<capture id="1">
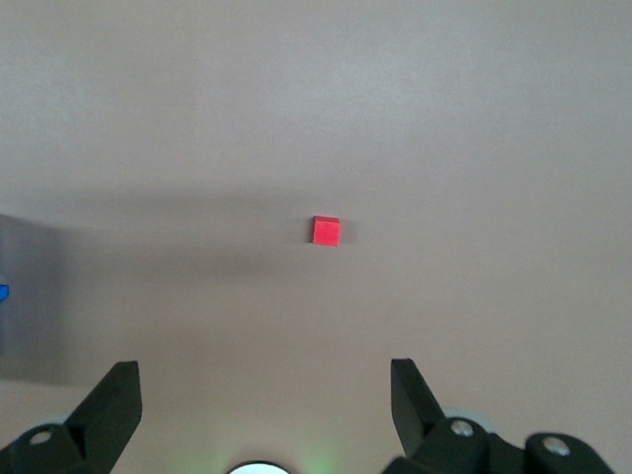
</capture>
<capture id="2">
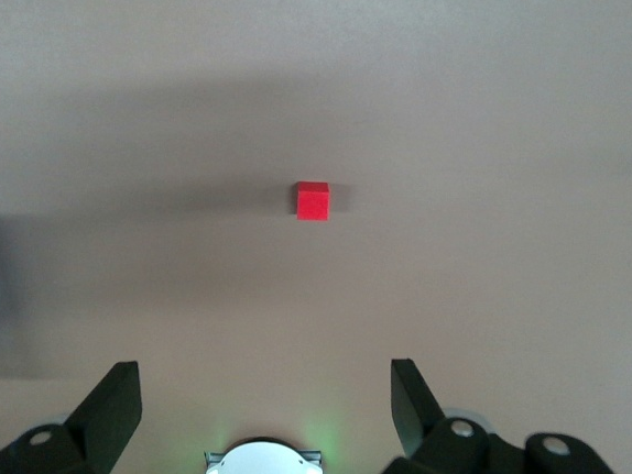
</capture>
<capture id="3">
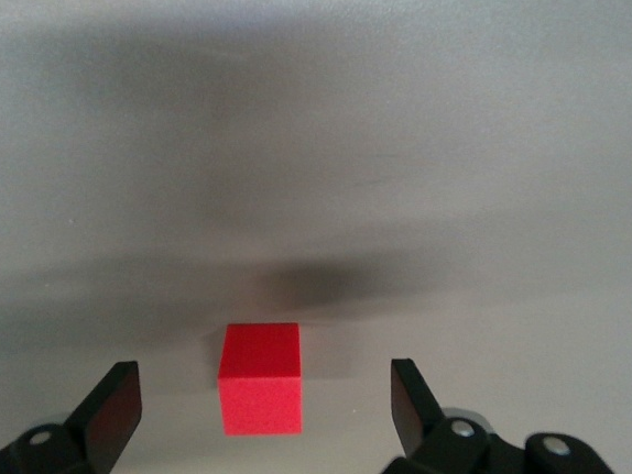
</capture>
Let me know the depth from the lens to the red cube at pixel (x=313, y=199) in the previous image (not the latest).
Around 18.8in.
